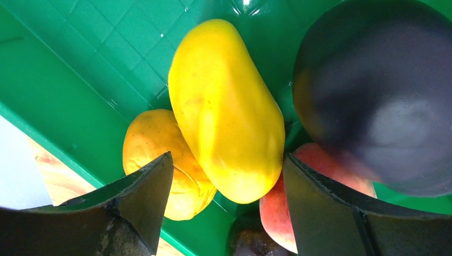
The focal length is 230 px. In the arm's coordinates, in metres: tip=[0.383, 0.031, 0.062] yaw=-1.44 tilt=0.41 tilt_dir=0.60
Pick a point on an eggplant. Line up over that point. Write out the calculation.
Eggplant: pixel (372, 88)
Going straight down, the gripper lands at: (228, 157)
Error right in the image ≈ 0.063 m
Error up in the image ≈ 0.059 m
Image right, in the arm's axes = (cos(yaw), sin(yaw)) = (cos(-1.44), sin(-1.44)) = (0.130, -0.991)
Image up, in the arm's axes = (-sin(yaw), cos(yaw)) = (0.991, 0.130)
Move = error right * image right + error up * image up = 0.063 * (0.130, -0.991) + 0.059 * (0.991, 0.130) = (0.067, -0.055) m
Target = tip + move = (0.383, 0.031) + (0.067, -0.055) = (0.450, -0.024) m
Length of the move = sqrt(0.067^2 + (-0.055)^2) = 0.087 m
Lined up before moving (within 0.02 m)? 0.087 >= 0.02, so no
